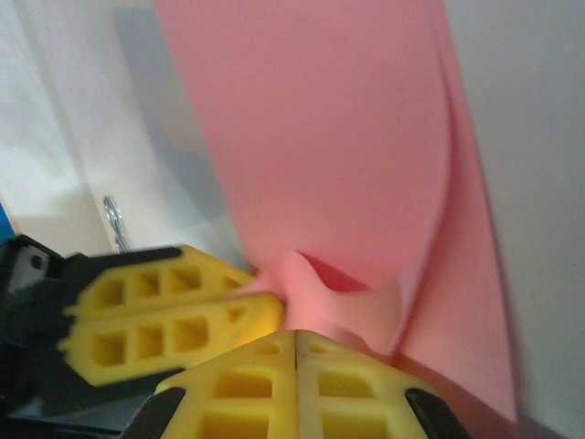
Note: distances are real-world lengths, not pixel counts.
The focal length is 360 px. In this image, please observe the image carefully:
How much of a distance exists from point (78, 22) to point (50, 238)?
47.9cm

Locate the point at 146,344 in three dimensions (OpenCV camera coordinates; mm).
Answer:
(-44, 39, 110)

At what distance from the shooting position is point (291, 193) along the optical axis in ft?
0.328

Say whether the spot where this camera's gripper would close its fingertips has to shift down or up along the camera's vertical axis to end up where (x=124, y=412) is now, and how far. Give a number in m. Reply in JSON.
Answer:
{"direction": "down", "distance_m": 0.021}

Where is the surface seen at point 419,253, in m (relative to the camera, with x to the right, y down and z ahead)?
(0.025, 0.007, 0.069)

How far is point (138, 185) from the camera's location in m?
0.269

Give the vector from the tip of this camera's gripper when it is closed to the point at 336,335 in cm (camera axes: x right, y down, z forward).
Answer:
(1.2, -0.1, 0.8)

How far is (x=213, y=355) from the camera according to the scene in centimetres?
10.5

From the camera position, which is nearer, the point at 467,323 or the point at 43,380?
the point at 467,323

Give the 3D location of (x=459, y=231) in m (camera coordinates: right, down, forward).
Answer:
(0.029, 0.002, 0.061)

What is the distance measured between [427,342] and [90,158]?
500mm

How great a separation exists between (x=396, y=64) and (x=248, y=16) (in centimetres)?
4.8

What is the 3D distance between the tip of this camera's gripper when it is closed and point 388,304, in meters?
0.028

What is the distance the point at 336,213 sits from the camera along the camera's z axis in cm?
8.6

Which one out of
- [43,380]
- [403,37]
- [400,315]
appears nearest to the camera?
[403,37]

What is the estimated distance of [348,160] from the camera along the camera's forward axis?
7.7cm

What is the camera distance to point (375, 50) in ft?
0.205

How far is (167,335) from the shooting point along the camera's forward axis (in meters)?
0.109

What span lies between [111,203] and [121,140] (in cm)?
20.0

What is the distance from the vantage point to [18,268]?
13.7 centimetres

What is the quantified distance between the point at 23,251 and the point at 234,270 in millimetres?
89

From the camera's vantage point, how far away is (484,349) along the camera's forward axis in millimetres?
64

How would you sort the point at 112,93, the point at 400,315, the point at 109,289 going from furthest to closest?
1. the point at 112,93
2. the point at 109,289
3. the point at 400,315

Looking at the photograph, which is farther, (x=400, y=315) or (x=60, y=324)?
(x=60, y=324)

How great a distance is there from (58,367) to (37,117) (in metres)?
0.629

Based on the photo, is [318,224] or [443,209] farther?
[318,224]

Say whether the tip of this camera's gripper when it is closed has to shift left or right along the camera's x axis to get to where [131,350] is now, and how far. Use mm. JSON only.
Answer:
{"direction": "left", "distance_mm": 49}
